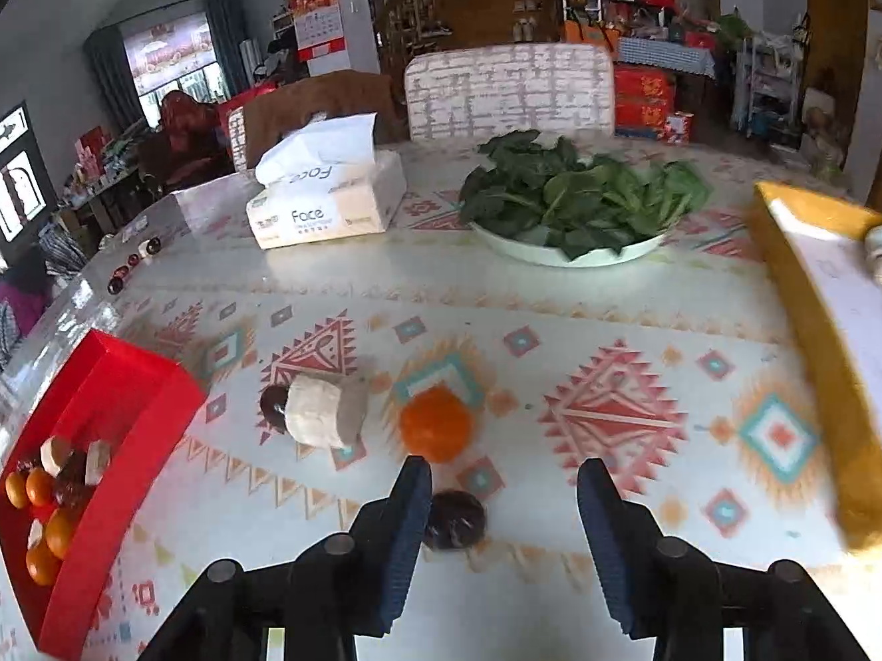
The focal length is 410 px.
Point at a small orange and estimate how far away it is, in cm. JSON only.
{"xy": [435, 420], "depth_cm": 17.2}
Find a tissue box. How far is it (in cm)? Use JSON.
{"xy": [332, 201], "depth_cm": 31.0}
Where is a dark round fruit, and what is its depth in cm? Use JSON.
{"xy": [457, 513], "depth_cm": 14.9}
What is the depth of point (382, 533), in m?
0.081
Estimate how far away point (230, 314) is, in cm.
28.9
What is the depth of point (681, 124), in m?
2.052
